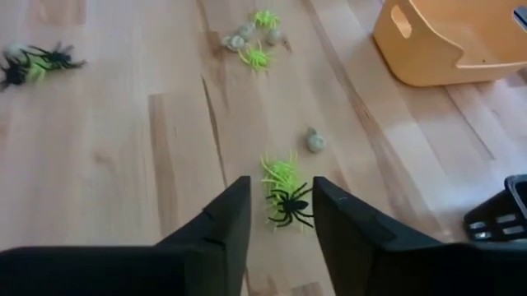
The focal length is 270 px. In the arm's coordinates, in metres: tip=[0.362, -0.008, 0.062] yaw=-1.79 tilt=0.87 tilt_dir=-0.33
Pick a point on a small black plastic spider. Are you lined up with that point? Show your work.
Small black plastic spider: at (291, 205)
Where the gripper would land, going straight down: (264, 227)
Offset right in the picture ~ 0.018 m
Offset up in the picture ~ 0.015 m
Picture right, in the arm's axes = (cos(yaw), sin(yaw)) = (cos(-1.79), sin(-1.79)) = (-0.217, -0.976)
Picture up, in the arm's axes = (-sin(yaw), cos(yaw)) = (0.976, -0.217)
Move = offset right * picture right + offset up * picture up = 0.018 * (-0.217, -0.976) + 0.015 * (0.976, -0.217) = (0.011, -0.021) m
Target = tip + move = (0.362, -0.008) + (0.011, -0.021) = (0.373, -0.029) m
Length of the move = sqrt(0.011**2 + (-0.021)**2) = 0.024 m
Lined up (within 0.02 m)? 0.024 >= 0.02, so no
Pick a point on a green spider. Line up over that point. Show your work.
Green spider: at (258, 58)
Where the gripper would land, going straight down: (264, 227)
Offset right in the picture ~ -0.006 m
Offset up in the picture ~ 0.144 m
Picture right, in the arm's axes = (cos(yaw), sin(yaw)) = (cos(-1.79), sin(-1.79)) = (-0.217, -0.976)
Picture up, in the arm's axes = (-sin(yaw), cos(yaw)) = (0.976, -0.217)
Move = offset right * picture right + offset up * picture up = -0.006 * (-0.217, -0.976) + 0.144 * (0.976, -0.217) = (0.142, -0.025) m
Target = tip + move = (0.362, -0.008) + (0.142, -0.025) = (0.504, -0.033) m
Length of the move = sqrt(0.142**2 + (-0.025)**2) = 0.144 m
Lined up to begin with (within 0.02 m)? 0.144 >= 0.02, so no
